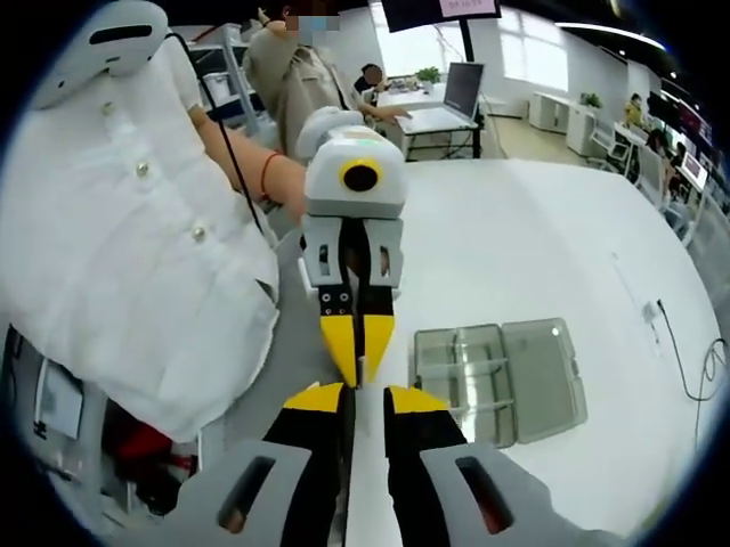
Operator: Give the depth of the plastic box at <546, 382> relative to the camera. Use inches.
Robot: That's 9.0 inches.
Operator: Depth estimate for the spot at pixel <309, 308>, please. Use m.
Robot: It's 0.327 meters away.
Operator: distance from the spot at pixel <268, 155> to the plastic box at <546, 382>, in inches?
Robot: About 20.0 inches, straight-line.
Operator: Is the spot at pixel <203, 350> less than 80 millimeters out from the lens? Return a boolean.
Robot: False
